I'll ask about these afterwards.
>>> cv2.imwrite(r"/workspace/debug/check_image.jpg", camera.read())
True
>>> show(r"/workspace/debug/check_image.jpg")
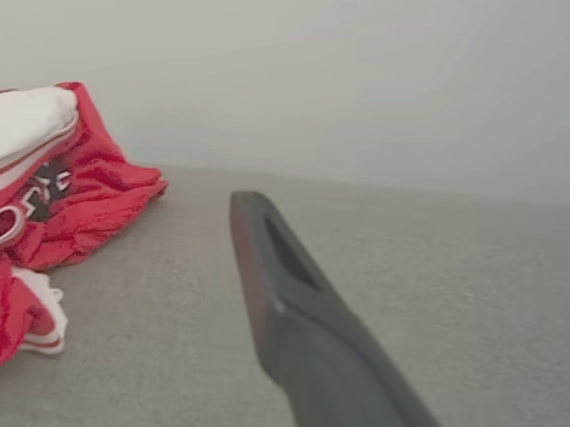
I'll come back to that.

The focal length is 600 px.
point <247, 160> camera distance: 73.6 centimetres.
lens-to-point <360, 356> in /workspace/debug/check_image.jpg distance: 7.8 centimetres.
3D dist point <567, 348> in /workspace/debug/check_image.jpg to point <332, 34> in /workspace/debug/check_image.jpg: 41.2 centimetres.
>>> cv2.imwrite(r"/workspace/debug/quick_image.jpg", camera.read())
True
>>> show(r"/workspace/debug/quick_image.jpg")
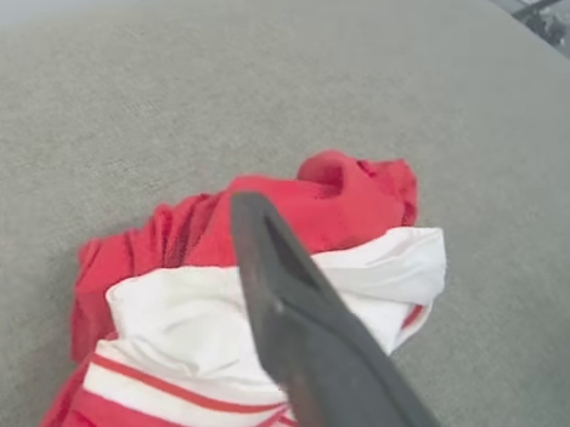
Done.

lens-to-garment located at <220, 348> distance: 21.2 centimetres.
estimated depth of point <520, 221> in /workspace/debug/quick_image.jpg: 43.5 centimetres.
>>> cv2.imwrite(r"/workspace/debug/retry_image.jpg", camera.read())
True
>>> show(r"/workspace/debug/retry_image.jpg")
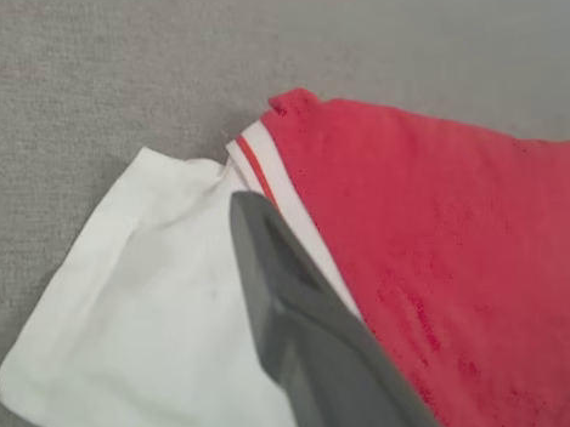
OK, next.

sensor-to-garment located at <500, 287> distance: 29.0 centimetres.
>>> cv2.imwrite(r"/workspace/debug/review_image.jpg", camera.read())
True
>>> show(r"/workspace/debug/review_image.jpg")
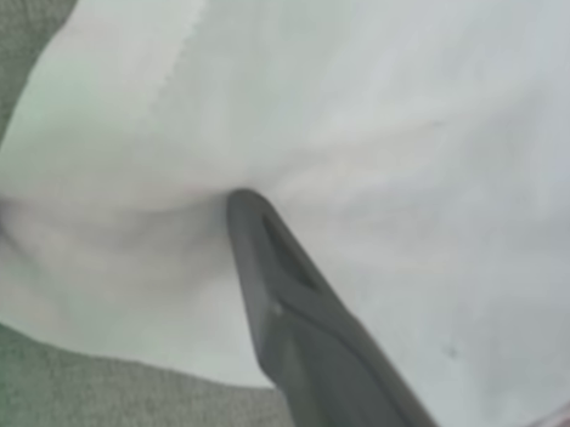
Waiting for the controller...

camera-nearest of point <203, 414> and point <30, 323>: Point <30, 323>.
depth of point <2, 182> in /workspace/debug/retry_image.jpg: 20.8 centimetres.
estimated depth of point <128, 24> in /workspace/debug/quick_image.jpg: 39.2 centimetres.
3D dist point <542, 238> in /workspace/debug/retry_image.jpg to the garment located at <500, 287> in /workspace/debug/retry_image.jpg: 3.9 centimetres.
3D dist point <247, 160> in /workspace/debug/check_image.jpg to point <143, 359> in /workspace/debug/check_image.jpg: 44.7 centimetres.
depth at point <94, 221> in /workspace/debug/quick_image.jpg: 30.2 centimetres.
